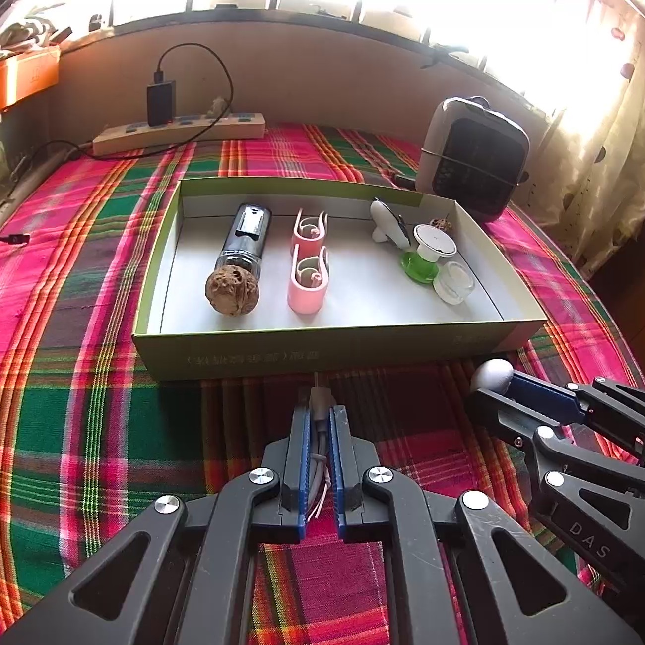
the walnut at x=230, y=288 est. width: 27 mm
camera-to-walnut at x=230, y=288 distance: 145 mm
